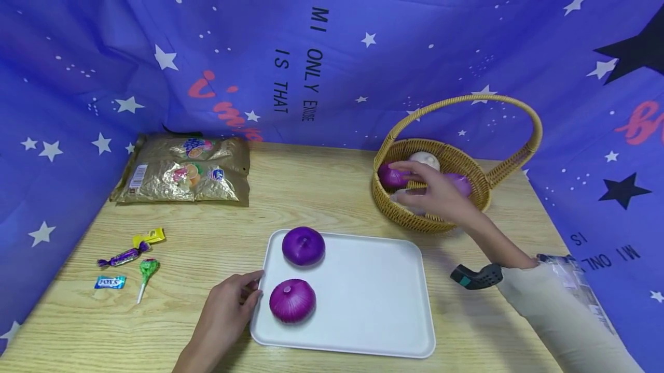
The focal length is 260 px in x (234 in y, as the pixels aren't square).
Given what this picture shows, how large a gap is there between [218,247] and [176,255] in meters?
0.076

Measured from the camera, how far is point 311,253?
18.02 inches

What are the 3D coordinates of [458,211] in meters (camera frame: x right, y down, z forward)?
(0.195, 0.038, 0.362)

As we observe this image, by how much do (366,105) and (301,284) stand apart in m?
0.403

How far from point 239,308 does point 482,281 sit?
0.339 metres

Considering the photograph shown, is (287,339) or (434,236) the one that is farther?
(434,236)

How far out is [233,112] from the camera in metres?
0.530

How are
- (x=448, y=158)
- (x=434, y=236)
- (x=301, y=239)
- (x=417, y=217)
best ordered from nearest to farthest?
1. (x=301, y=239)
2. (x=417, y=217)
3. (x=434, y=236)
4. (x=448, y=158)

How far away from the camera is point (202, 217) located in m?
0.535

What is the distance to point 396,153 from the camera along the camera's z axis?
644 millimetres

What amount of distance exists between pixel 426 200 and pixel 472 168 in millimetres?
291

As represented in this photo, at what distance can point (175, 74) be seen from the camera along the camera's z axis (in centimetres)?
46.7

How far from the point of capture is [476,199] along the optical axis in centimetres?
56.9

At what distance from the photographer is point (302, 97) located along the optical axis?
0.477 metres

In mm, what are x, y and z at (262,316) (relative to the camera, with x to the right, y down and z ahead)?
(-97, 241, 426)

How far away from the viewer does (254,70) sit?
0.461 meters

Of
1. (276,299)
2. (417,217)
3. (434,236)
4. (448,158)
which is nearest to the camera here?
(276,299)

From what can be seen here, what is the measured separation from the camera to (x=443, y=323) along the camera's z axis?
45.0 centimetres

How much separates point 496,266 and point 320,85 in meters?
0.412

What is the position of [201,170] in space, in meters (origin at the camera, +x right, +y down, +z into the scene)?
(-0.257, -0.040, 0.549)

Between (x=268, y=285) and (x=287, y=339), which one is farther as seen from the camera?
(x=268, y=285)

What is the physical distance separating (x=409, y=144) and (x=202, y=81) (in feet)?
1.577

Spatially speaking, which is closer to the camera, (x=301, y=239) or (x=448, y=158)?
(x=301, y=239)
